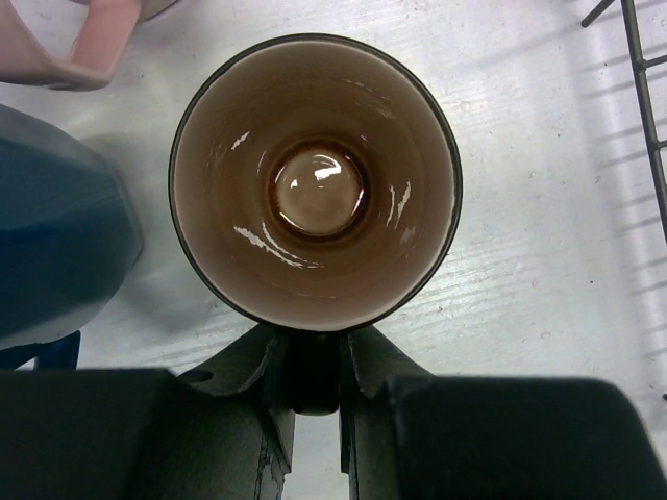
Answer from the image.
the on-screen vertical direction for getting the blue cup at (63,251) to the pink cup at (99,43) is up
To place the blue cup at (63,251) at the dark brown cup at (314,182), the robot would have to move it horizontally to the right in the image.
Moving the pink cup at (99,43) over to the dark brown cup at (314,182) requires a horizontal shift in the frame to the right.
Sliding the pink cup at (99,43) over to the dark brown cup at (314,182) would move it in the image in this vertical direction: down.
